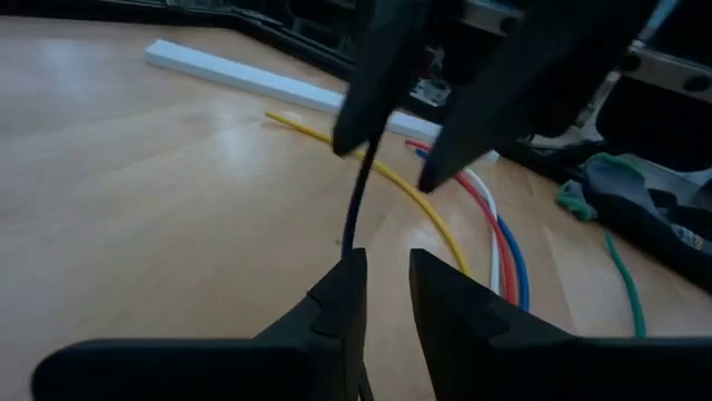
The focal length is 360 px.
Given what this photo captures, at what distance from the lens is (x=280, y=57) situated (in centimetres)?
49.6

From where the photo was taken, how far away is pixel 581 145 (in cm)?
45.7

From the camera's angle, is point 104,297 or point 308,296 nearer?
point 308,296

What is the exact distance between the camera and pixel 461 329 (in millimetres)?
68

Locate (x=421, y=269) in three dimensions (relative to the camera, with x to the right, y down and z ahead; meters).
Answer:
(0.016, 0.017, 0.092)

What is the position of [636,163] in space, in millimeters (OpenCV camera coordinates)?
(335, -48, 429)

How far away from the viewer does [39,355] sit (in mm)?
102

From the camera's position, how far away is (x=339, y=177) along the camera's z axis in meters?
0.260

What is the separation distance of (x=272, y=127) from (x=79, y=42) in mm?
172

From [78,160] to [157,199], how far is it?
4.5 cm

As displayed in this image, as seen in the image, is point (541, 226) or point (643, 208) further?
point (643, 208)

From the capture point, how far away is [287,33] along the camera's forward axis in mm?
556

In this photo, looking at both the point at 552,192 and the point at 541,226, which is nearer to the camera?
the point at 541,226

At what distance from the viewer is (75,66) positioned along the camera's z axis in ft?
0.835

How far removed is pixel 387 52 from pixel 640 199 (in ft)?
1.364

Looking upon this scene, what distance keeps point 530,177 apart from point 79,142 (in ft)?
1.476

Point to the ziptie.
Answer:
(352, 217)

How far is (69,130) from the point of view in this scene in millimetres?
191
